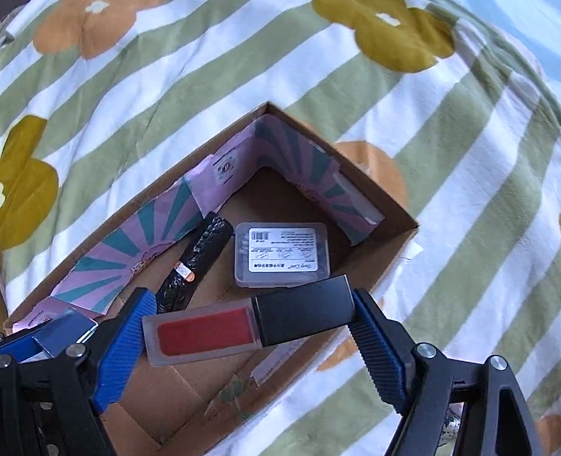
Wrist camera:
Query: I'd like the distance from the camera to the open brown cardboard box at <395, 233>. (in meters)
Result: 0.218 m from the camera.
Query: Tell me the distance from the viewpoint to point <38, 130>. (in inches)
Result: 11.6 in or so.
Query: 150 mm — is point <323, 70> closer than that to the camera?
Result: no
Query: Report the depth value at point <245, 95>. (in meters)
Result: Maybe 0.329 m.
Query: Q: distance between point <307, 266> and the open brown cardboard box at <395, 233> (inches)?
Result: Estimated: 3.3 in.
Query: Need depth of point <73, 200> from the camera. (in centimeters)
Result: 27.6 cm or so.
